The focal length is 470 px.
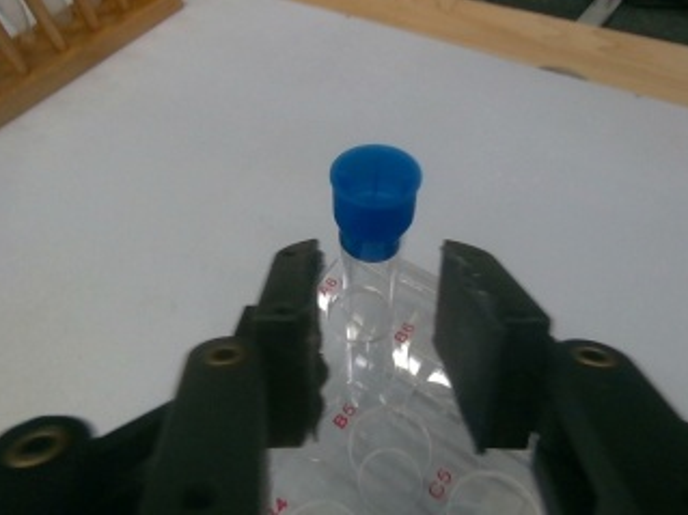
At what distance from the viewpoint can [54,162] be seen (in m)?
0.28

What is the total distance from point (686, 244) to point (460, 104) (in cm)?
13.6

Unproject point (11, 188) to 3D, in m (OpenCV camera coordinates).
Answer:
(-0.193, -0.040, 0.264)

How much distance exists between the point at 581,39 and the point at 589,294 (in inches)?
9.04

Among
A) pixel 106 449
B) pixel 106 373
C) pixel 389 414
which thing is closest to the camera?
pixel 106 449

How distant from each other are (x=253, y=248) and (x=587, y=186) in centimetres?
16.6

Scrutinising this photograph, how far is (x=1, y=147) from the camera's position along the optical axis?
0.29m

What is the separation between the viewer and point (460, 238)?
21.9 cm

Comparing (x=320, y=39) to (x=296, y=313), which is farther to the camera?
(x=320, y=39)

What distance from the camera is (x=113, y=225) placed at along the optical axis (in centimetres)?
24.1

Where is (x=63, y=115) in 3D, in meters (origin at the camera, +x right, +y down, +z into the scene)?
(-0.185, -0.094, 0.302)

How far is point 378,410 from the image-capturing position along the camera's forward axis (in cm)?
16.9

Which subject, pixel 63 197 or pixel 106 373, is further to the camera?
pixel 63 197

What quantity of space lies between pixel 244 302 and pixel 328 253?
1.78 inches

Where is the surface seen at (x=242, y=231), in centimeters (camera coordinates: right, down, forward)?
(-5.1, -1.3, 23.2)

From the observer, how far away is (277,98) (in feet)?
0.96

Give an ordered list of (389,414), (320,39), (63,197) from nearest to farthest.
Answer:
(389,414) < (63,197) < (320,39)

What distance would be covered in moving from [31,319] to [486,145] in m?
0.24

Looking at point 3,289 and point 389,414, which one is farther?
point 3,289

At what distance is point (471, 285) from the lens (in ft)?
0.28

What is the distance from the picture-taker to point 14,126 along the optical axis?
0.981 feet

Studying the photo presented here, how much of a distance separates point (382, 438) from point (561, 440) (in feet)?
0.34

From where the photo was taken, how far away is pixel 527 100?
0.897 ft
